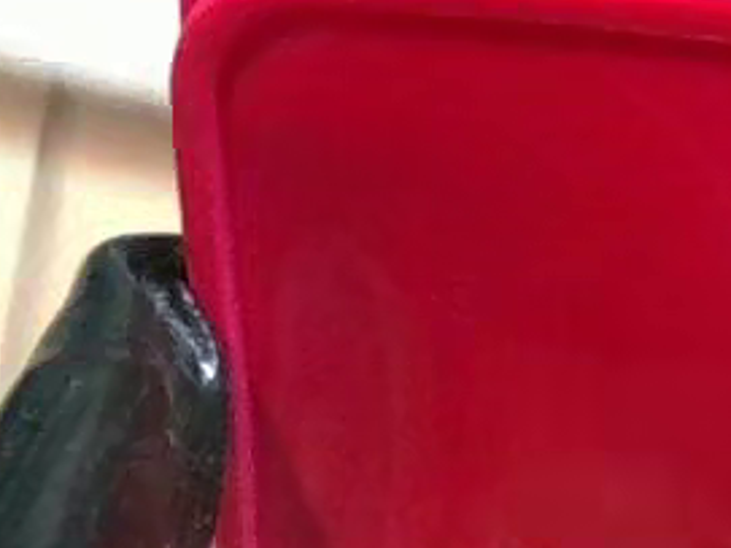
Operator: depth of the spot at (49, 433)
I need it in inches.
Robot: 2.7 in
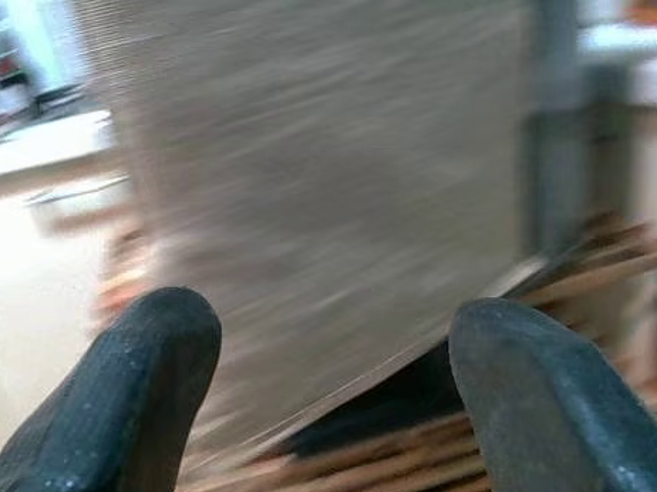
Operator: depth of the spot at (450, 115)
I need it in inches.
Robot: 16.5 in
